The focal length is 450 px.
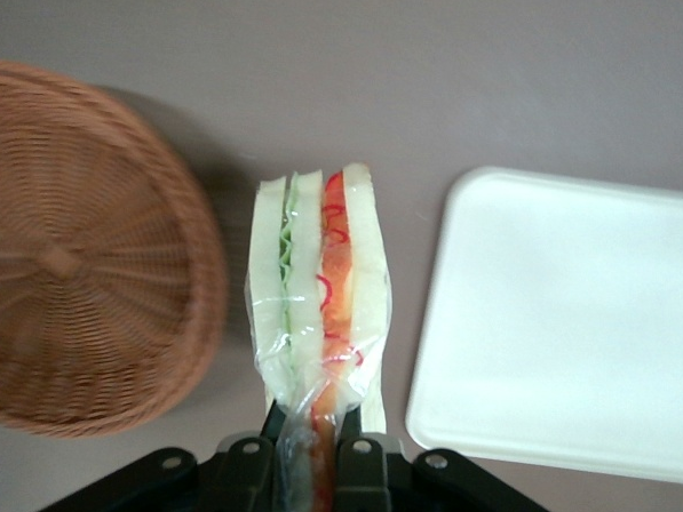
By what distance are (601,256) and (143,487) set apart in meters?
0.382

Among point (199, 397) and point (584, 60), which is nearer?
point (584, 60)

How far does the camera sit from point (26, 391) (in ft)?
1.286

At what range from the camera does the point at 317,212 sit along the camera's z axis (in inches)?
5.77

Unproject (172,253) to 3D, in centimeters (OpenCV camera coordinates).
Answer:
(-13.9, -0.2, 36.9)

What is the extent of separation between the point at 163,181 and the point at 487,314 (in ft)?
0.929

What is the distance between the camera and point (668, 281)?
1.220 ft

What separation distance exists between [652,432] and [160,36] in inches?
21.84

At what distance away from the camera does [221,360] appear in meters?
0.412

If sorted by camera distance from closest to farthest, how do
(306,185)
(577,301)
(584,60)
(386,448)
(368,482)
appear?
(368,482) < (386,448) < (306,185) < (584,60) < (577,301)

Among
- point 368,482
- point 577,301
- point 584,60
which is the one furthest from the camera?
point 577,301

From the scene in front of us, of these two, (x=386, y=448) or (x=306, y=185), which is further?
(x=306, y=185)

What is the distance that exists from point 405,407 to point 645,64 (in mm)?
345

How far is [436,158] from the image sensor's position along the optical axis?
355 mm

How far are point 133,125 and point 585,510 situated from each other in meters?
0.543

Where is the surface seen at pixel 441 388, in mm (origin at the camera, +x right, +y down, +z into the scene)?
(93, 123, 407)

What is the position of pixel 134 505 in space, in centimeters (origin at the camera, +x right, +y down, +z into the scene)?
(-4.4, 5.4, 9.4)

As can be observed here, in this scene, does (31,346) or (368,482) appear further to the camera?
(31,346)

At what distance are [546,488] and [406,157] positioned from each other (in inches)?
14.20

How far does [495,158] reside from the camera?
0.353m

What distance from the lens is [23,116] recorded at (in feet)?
1.109

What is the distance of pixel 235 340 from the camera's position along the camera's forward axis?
0.405 m

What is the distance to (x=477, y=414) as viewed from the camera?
41.3 centimetres
